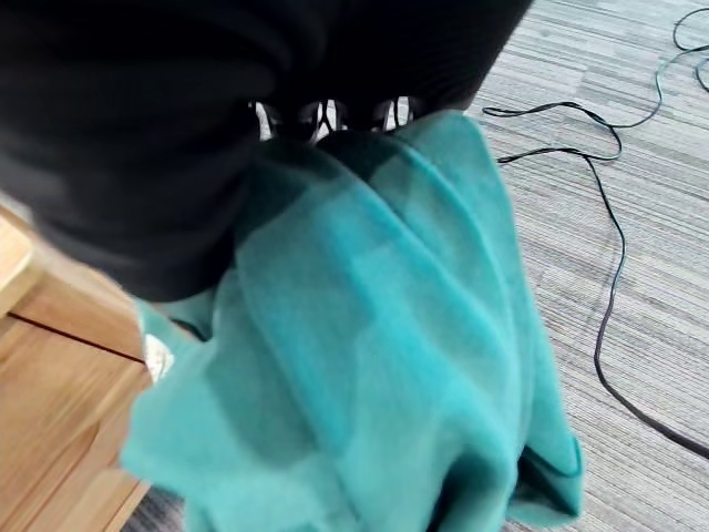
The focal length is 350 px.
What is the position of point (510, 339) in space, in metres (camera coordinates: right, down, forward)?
(0.033, 0.011, 0.070)

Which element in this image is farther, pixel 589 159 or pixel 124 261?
pixel 589 159

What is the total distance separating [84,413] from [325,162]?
1.216 ft

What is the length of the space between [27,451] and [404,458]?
37.5cm

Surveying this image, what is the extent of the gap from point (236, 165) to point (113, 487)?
0.519m

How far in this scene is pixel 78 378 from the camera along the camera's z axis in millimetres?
292

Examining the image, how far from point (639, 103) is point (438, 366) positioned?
1.172m

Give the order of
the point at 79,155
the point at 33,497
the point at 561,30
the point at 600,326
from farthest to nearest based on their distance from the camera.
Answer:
the point at 561,30 → the point at 600,326 → the point at 33,497 → the point at 79,155

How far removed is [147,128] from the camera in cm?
5.2

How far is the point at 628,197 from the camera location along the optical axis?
0.742 metres

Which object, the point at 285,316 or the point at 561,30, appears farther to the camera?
the point at 561,30

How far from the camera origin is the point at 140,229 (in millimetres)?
64

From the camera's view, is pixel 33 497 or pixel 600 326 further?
pixel 600 326

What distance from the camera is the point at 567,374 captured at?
0.591 metres

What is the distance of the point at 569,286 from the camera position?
2.166ft

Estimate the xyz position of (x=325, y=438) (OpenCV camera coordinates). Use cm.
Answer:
(-0.4, 2.7, 6.1)

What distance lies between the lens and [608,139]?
0.821 m

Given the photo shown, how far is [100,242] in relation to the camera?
0.214 feet

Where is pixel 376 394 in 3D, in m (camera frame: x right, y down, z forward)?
(0.005, 0.019, 0.062)

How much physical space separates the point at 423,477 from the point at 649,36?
146.1 centimetres

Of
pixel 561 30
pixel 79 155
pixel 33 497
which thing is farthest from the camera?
pixel 561 30

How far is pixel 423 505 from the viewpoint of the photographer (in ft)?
0.206

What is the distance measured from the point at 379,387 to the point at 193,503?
0.169ft
